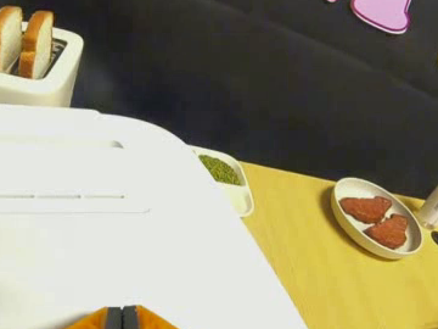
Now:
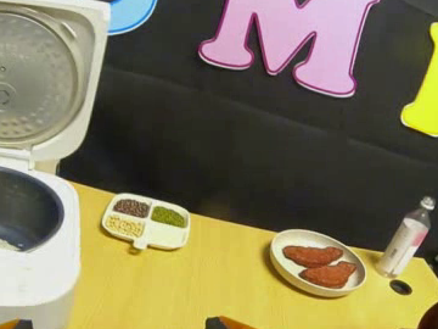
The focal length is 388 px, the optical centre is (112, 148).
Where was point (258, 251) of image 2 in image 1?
[317, 205]
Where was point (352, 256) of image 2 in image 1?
[400, 207]
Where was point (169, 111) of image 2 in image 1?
[209, 37]
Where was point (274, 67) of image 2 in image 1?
out of view
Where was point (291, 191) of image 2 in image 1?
[330, 129]
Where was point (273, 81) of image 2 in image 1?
[329, 8]
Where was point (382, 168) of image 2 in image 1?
[415, 112]
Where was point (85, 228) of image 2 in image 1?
hidden
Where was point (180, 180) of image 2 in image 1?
[213, 120]
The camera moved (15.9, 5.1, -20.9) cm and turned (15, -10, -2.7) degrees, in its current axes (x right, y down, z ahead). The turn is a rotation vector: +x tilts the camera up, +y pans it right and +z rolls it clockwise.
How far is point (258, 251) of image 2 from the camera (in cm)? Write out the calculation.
In image 1: (317, 205)
Lens distortion: too large to triangulate
Depth by eye ≈ 68.5 cm
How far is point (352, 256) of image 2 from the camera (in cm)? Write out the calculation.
In image 1: (400, 207)
Lens distortion: too large to triangulate
Depth by eye ≈ 65.1 cm
